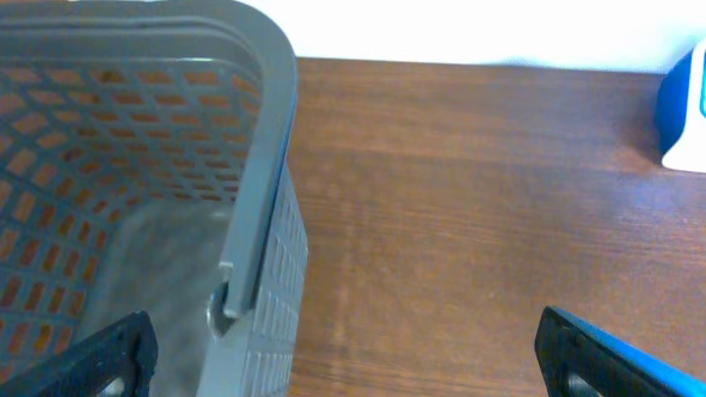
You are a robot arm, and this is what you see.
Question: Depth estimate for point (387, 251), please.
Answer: Close to 45 centimetres.

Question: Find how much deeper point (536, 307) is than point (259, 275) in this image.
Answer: Roughly 23 centimetres farther from the camera.

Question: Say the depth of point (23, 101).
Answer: Maybe 34 centimetres.

